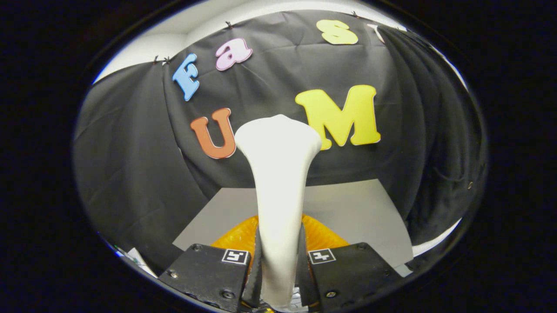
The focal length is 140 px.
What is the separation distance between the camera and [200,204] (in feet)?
2.752

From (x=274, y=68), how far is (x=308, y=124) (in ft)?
1.090

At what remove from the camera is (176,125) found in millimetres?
653

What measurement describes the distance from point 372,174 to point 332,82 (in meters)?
0.562

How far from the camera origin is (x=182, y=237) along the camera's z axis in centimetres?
23.2

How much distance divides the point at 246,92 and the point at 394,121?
0.735 m

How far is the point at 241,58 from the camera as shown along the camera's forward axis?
463mm

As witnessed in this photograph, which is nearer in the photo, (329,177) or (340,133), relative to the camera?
(340,133)

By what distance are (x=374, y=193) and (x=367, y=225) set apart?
0.123 meters

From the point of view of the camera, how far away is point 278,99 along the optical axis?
21.77 inches

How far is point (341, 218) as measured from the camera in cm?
25.0

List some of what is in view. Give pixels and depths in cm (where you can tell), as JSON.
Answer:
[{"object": "white garment steamer", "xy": [279, 183]}, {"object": "orange clothes", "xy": [324, 236], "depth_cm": 8.7}, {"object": "counter", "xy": [361, 208], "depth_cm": 26.0}]

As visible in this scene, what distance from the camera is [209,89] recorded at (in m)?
0.555

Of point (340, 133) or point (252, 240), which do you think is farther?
point (340, 133)

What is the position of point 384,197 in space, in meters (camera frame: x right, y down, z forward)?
(0.253, 0.109, 0.266)

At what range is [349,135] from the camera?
0.573m

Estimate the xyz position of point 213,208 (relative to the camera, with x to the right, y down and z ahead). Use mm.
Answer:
(-207, 172, 360)

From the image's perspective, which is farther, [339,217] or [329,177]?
[329,177]
